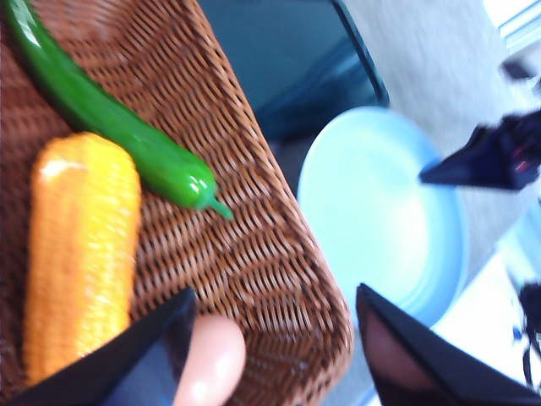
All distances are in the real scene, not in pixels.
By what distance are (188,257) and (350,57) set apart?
1.057 feet

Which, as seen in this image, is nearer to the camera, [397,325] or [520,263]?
[397,325]

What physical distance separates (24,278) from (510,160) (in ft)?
1.245

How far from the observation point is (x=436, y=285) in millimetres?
401

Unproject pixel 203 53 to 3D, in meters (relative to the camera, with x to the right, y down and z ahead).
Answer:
(-0.050, -0.095, 0.245)

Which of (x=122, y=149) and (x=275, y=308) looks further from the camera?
(x=275, y=308)

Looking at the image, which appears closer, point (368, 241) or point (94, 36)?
point (94, 36)

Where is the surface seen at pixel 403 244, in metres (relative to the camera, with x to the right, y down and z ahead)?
(0.124, 0.043, 0.391)

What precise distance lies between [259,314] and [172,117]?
0.147 m

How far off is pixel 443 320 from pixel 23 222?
365 millimetres

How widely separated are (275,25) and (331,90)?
0.086 m

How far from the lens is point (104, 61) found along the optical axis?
260mm

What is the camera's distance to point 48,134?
21.9 cm

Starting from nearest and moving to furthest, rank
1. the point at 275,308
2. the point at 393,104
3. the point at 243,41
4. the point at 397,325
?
the point at 397,325, the point at 275,308, the point at 243,41, the point at 393,104

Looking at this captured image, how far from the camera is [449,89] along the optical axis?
0.591 meters

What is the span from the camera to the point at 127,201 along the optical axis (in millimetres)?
193

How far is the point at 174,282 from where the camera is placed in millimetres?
239

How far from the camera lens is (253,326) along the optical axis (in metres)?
0.260

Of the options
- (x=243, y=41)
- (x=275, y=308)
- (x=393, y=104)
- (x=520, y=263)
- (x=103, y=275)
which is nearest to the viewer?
(x=103, y=275)

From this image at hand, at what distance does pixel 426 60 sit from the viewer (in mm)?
579

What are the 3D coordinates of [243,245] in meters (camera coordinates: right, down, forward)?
(-0.025, 0.029, 0.257)

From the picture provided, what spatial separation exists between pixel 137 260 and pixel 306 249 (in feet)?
0.335

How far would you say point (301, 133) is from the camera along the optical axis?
357 mm
